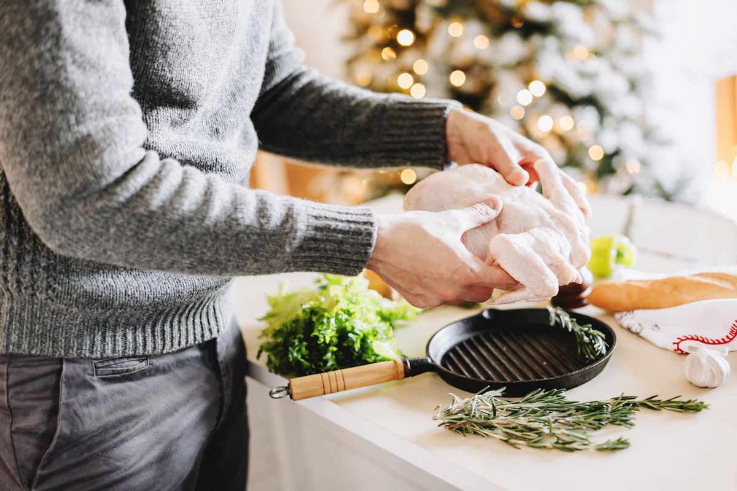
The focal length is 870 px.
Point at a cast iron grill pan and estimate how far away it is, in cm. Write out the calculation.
Pixel: (482, 358)
Endpoints: (272, 391), (615, 340)
Size in pixels = √((615 − 272)² + (391 − 340)²) = 347 px
Physical size ≈ 36.9 cm
Depth = focal length × physical size ÷ size in pixels = 870 × 36.9 ÷ 347 = 92.5 cm
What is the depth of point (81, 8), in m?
0.695
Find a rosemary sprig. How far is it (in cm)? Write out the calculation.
Pixel: (549, 419)
Endpoints: (435, 419), (707, 408)
Size in pixels = √((707 − 435)² + (419 − 408)²) = 272 px
Physical size ≈ 25.7 cm
Depth = focal length × physical size ÷ size in pixels = 870 × 25.7 ÷ 272 = 82.2 cm
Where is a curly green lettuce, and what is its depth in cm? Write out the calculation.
Pixel: (330, 326)
Endpoints: (262, 338), (419, 310)
Size in pixels = √((419 − 262)² + (338 − 310)²) = 159 px
Physical size ≈ 17.9 cm
Depth = focal length × physical size ÷ size in pixels = 870 × 17.9 ÷ 159 = 97.9 cm
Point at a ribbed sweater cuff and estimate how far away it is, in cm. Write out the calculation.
Pixel: (335, 239)
Endpoints: (290, 258), (375, 222)
Size in pixels = √((375 − 290)² + (258 − 222)²) = 92 px
Physical size ≈ 8.4 cm
Depth = focal length × physical size ÷ size in pixels = 870 × 8.4 ÷ 92 = 79.4 cm
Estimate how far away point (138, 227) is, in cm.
72.7
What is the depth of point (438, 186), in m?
0.935
